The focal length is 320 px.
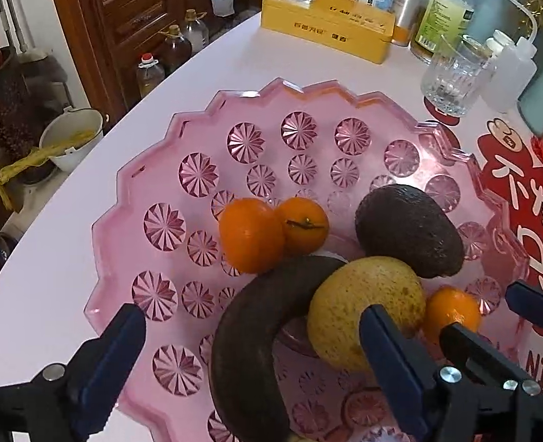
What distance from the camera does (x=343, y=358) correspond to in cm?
15.1

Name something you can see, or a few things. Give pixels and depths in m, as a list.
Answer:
- worktop (230, 67): 0.333 m

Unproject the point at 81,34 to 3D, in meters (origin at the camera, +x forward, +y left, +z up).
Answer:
(0.732, 0.585, 0.596)

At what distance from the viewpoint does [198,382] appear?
14.3cm

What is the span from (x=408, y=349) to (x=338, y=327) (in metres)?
0.069

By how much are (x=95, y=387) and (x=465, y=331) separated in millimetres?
139

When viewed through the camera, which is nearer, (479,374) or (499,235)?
(479,374)

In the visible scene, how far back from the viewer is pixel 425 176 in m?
0.226

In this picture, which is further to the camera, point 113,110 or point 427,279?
point 113,110

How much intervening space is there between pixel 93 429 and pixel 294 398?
0.424 ft

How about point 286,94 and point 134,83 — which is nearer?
point 286,94

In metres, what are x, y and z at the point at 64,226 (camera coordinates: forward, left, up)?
(0.217, 0.167, -0.004)

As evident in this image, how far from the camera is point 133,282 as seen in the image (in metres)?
0.153

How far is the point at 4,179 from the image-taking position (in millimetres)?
754

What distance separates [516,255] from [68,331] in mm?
322

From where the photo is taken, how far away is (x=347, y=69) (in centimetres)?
35.8

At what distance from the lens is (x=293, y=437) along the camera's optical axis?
0.397ft

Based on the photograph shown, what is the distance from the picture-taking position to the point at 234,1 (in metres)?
1.497
